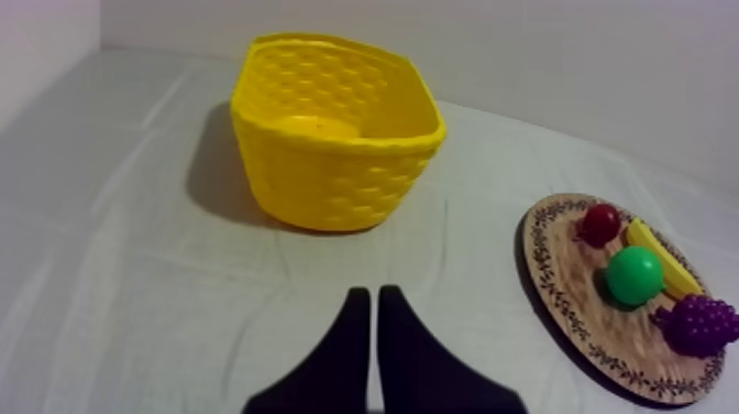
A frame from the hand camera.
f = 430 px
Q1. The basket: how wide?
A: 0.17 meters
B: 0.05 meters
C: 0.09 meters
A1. A

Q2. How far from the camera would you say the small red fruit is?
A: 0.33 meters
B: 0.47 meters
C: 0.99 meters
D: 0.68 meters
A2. B

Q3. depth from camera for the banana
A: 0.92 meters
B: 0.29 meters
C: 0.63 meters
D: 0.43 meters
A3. D

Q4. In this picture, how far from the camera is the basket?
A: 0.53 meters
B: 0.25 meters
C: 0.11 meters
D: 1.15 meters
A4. A

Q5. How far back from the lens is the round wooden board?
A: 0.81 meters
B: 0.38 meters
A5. B

